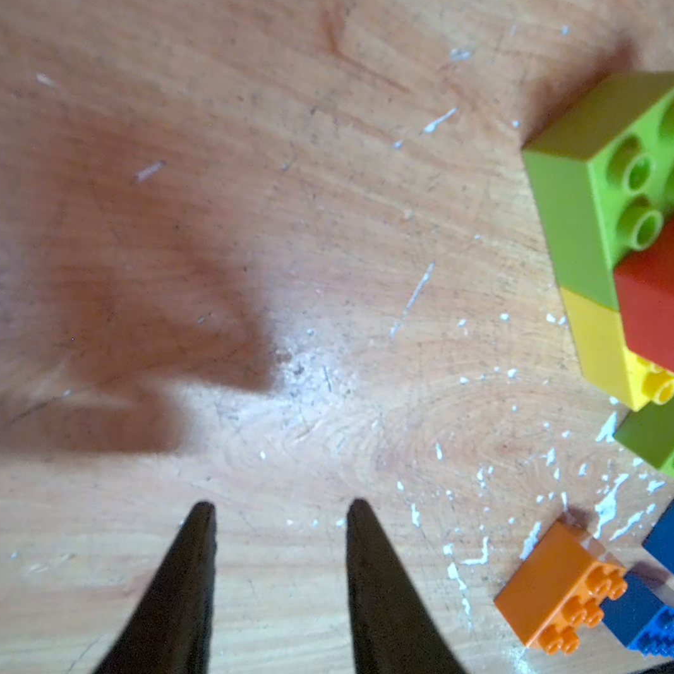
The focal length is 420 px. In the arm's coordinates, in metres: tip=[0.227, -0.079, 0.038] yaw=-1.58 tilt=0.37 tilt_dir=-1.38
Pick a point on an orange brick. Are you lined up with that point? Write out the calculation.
Orange brick: at (570, 575)
Going straight down, the gripper lands at: (247, 447)
Offset right in the image ≈ 0.134 m
Offset up in the image ≈ -0.095 m
Image right, in the arm's axes = (cos(yaw), sin(yaw)) = (cos(-1.58), sin(-1.58)) = (-0.009, -1.000)
Image up, in the arm's axes = (-sin(yaw), cos(yaw)) = (1.000, -0.009)
Move = offset right × image right + offset up × image up = 0.134 × (-0.009, -1.000) + (-0.095) × (1.000, -0.009) = (-0.096, -0.133) m
Target = tip + move = (0.227, -0.079) + (-0.096, -0.133) = (0.131, -0.212) m
Length of the move = √((-0.096)² + (-0.133)²) = 0.164 m
Lined up (within 0.02 m)? 0.164 ≥ 0.02, so no
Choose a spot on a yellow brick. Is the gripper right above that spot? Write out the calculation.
Yellow brick: at (629, 378)
Going straight down, the gripper lands at: (247, 447)
Offset right in the image ≈ 0.120 m
Offset up in the image ≈ 0.004 m
Image right, in the arm's axes = (cos(yaw), sin(yaw)) = (cos(-1.58), sin(-1.58)) = (-0.009, -1.000)
Image up, in the arm's axes = (-sin(yaw), cos(yaw)) = (1.000, -0.009)
Move = offset right × image right + offset up × image up = 0.120 × (-0.009, -1.000) + 0.004 × (1.000, -0.009) = (0.003, -0.120) m
Target = tip + move = (0.227, -0.079) + (0.003, -0.120) = (0.230, -0.199) m
Length of the move = √(0.003² + (-0.120)²) = 0.120 m
Lined up (within 0.02 m)? 0.120 ≥ 0.02, so no
